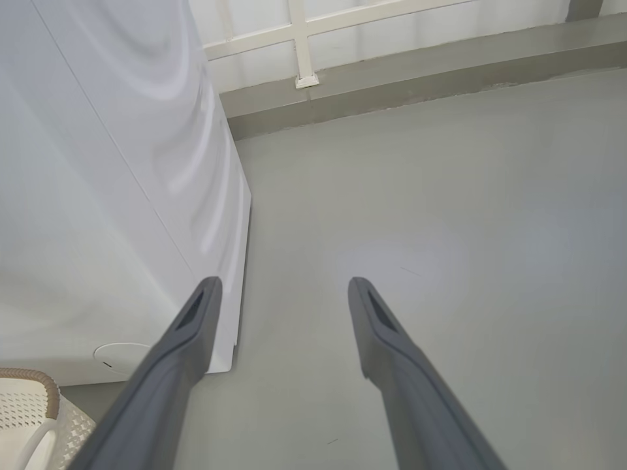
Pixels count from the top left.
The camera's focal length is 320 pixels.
Which of pixel 425,45 and pixel 357,407 is at the front, depth-wise? Tell me briefly. Pixel 357,407 sits closer.
how far away is pixel 507,320 from pixel 393,31
Tell me briefly. Best guess: 79.4 cm.
distance from camera to pixel 25,395? Tell me briefly. I'd estimate 34.1 cm.
Depth of pixel 393,31 from the viewer? Tell me briefly. Depth: 87.1 cm.
